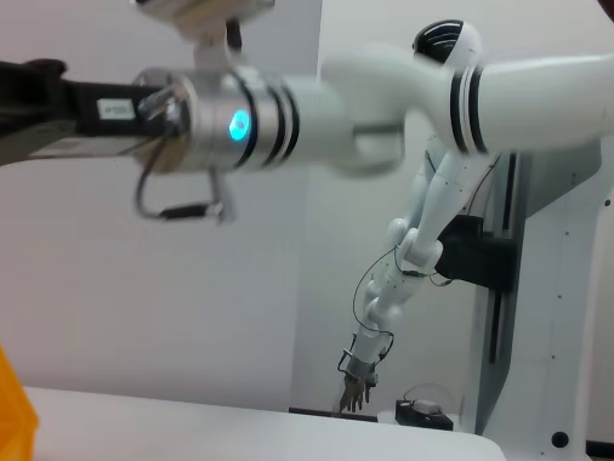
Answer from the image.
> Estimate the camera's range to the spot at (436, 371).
262.7 centimetres.
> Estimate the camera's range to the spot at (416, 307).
261.6 centimetres.
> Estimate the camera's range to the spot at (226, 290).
77.3 centimetres.
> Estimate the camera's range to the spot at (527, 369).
191.2 centimetres.
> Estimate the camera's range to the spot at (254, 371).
78.1 centimetres.
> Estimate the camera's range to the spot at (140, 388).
78.0 centimetres.
